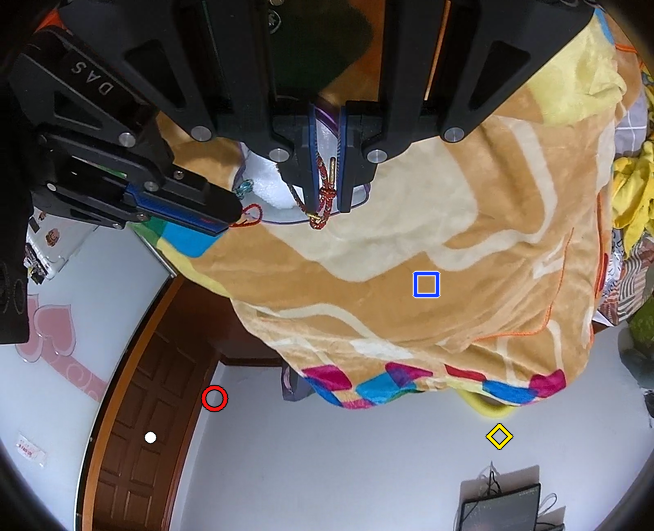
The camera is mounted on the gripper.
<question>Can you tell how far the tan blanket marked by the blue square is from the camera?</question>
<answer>23.8 centimetres</answer>
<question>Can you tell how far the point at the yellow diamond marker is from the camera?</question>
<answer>80.2 centimetres</answer>
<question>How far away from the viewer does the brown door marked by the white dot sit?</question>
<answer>113.4 centimetres</answer>
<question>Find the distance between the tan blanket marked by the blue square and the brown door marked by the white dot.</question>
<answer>200.6 centimetres</answer>
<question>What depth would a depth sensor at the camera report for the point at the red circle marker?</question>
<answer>179.8 centimetres</answer>
